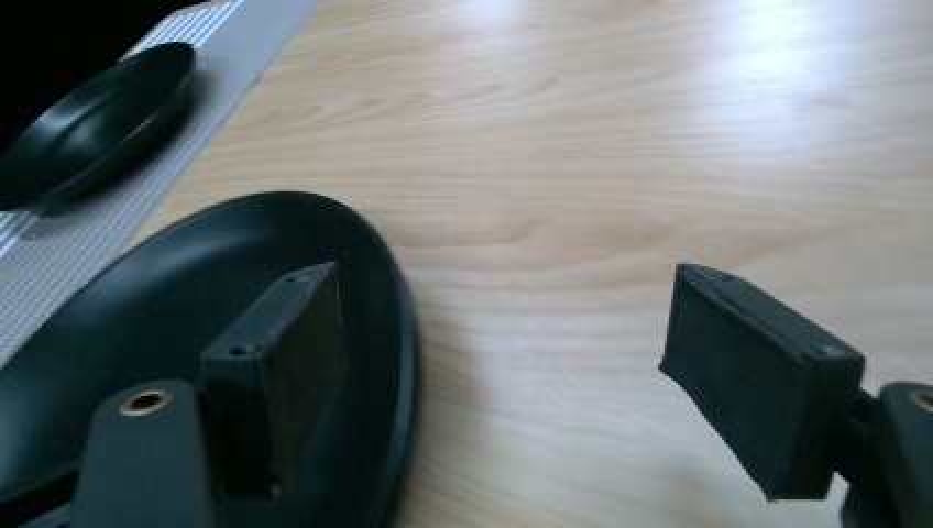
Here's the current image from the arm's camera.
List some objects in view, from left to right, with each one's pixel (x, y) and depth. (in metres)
- gray placemat: [45, 256], 0.352 m
- black plate: [82, 141], 0.443 m
- black plate: [148, 315], 0.229 m

